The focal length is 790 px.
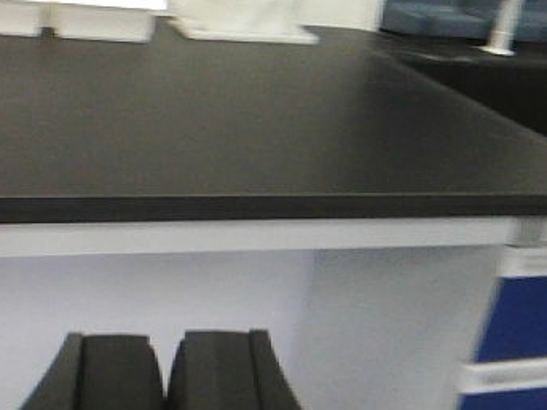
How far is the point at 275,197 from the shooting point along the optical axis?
69.4cm

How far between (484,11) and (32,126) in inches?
41.11

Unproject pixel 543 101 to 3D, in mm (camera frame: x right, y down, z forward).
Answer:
(467, -183, 1468)

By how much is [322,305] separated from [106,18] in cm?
51.5

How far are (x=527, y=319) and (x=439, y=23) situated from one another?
69.6cm

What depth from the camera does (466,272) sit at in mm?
887

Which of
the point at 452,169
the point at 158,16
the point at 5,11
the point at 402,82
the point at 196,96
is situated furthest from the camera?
the point at 158,16

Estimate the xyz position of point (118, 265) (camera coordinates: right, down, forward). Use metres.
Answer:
(-0.216, 0.086, 1.091)

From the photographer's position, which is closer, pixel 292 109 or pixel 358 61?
pixel 292 109

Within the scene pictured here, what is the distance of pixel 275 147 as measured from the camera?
800 mm

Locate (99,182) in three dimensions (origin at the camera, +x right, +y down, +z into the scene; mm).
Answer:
(-146, -19, 653)

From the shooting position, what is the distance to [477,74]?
4.566 ft

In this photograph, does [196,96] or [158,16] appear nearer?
[196,96]

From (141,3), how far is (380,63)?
37.7 cm

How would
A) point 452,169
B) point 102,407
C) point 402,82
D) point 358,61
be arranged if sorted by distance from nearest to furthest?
point 102,407 → point 452,169 → point 402,82 → point 358,61

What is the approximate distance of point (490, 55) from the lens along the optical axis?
143.3cm

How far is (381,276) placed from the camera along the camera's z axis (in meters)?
1.02

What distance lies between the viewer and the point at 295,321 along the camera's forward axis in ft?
4.13

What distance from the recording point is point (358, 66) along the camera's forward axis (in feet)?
3.92

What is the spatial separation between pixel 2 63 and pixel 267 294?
52.8cm

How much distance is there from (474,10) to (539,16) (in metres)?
0.14

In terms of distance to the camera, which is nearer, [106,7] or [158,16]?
[106,7]

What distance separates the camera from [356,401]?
109.2cm
